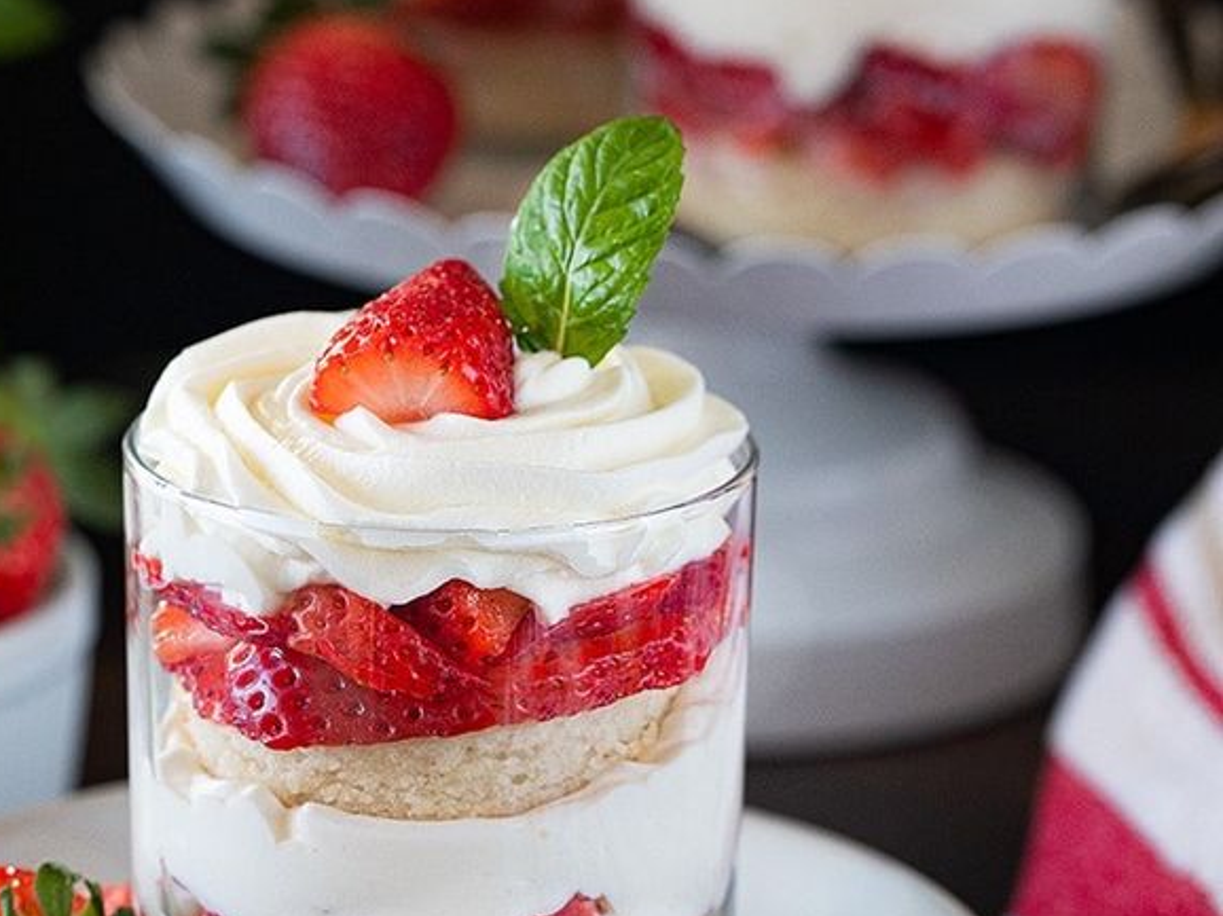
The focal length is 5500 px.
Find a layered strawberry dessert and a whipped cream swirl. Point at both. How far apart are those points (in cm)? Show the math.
Layered strawberry dessert: at (439, 722), depth ≈ 68.5 cm
Whipped cream swirl: at (428, 479), depth ≈ 68.4 cm
Difference across the image ≈ 3.0 cm
Depth difference = 68.5 - 68.4 = 0.1 cm
Straight-line distance = √(difference across the image² + depth difference²) = √(3.0² + 0.1²) = 3.0 cm
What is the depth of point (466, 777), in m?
0.691
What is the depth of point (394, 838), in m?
0.690
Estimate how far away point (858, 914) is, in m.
0.786
